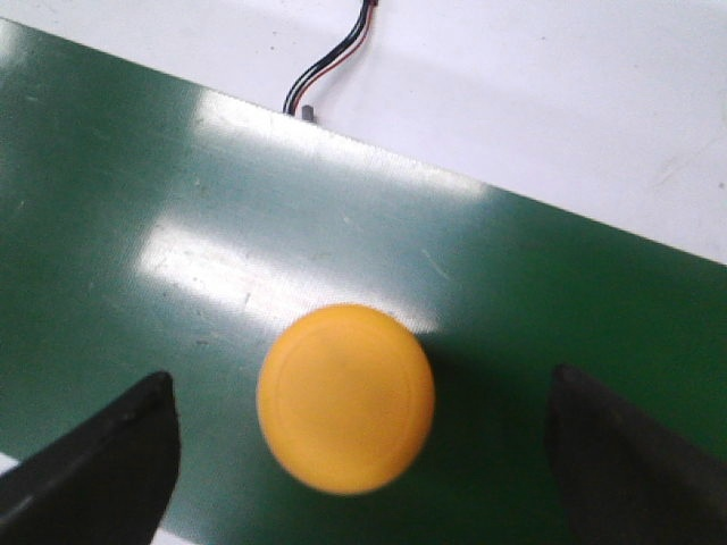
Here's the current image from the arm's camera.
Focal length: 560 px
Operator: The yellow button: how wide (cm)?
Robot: It's about 3.8 centimeters across.
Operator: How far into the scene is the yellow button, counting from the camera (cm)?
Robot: It's about 11.9 centimeters away.
